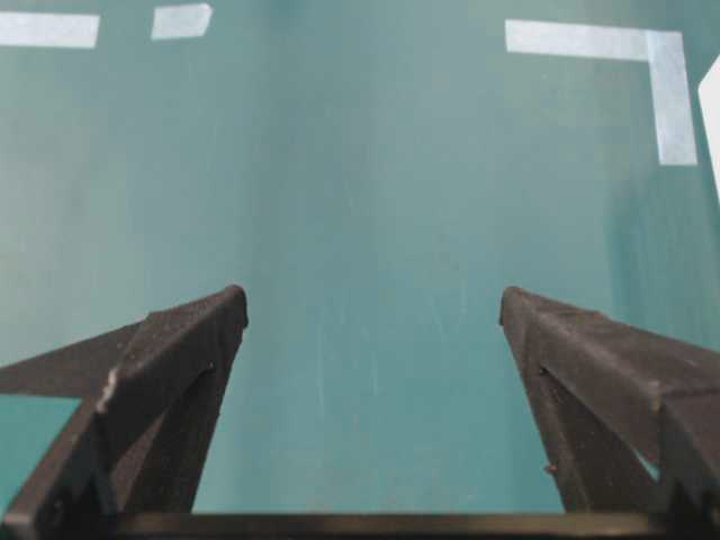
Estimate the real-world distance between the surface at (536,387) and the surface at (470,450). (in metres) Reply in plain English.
I get 0.150 metres.
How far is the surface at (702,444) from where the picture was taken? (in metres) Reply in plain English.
The surface at (702,444) sits about 0.082 metres away.
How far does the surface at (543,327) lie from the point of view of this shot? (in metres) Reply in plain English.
Depth: 0.136 metres.
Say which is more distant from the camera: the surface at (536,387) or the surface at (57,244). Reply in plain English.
The surface at (57,244), I'd say.
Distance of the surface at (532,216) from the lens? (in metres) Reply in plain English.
Roughly 0.319 metres.
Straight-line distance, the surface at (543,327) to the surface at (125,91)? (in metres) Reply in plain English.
They're about 0.256 metres apart.
